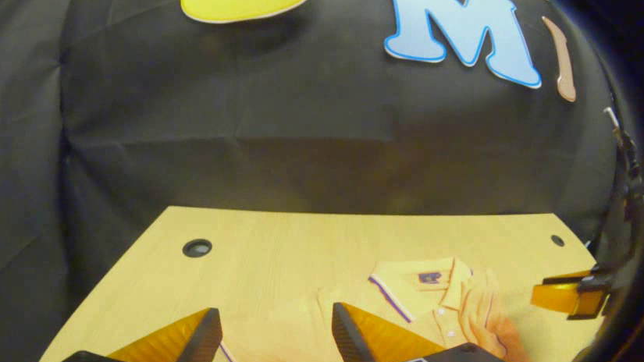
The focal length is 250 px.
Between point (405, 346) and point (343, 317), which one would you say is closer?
point (405, 346)

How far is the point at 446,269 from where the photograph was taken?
0.375 m

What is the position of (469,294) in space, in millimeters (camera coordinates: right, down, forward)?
(242, 189, 303)

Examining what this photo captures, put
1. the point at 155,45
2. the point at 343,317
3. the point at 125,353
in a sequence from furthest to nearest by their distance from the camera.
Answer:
1. the point at 155,45
2. the point at 343,317
3. the point at 125,353

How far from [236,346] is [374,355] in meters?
0.239

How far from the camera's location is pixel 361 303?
318 mm

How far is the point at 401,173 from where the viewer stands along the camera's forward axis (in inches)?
20.32

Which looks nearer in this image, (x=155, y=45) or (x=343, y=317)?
(x=343, y=317)

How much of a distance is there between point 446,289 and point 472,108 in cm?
40.9

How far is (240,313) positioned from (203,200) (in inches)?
13.79

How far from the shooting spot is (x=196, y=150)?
19.40 inches

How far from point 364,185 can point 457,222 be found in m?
0.264

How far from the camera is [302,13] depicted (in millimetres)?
397

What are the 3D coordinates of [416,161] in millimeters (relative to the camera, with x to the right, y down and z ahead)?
(202, -48, 504)

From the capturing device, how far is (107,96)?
420 mm

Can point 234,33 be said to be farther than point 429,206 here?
No

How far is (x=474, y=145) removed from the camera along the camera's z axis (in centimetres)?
48.8

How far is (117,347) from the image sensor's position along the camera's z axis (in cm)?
16.6

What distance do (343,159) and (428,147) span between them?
0.608ft

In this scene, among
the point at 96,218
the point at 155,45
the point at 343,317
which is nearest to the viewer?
the point at 343,317

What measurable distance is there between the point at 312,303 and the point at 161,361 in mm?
283

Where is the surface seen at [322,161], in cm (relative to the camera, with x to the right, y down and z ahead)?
(0.2, -4.6, 50.5)

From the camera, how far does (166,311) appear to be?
254 mm
